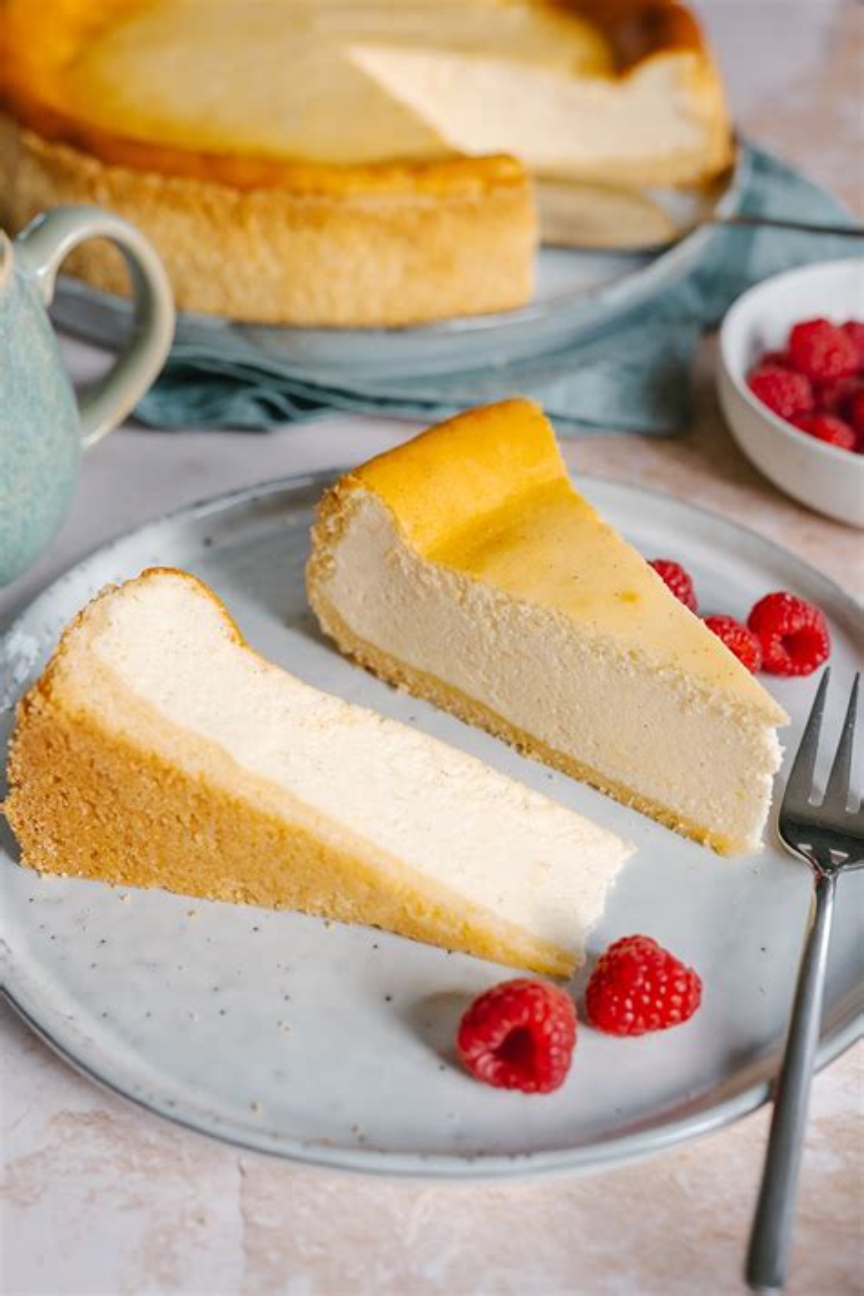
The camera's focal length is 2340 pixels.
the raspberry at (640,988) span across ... 1.9 centimeters
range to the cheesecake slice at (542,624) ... 51.6 centimeters
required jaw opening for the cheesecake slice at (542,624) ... 5.4 centimeters
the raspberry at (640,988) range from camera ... 45.1 centimeters
